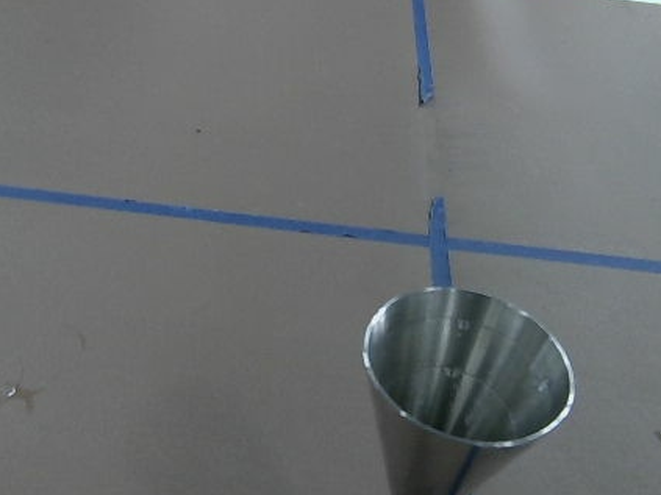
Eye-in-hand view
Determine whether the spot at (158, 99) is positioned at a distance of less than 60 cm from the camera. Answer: yes
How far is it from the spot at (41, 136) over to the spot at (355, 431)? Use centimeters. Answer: 26.7 cm
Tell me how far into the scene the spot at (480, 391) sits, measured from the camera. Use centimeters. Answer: 18.4 cm
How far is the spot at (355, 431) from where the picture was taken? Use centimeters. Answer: 28.8 cm
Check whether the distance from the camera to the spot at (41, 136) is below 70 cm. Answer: yes
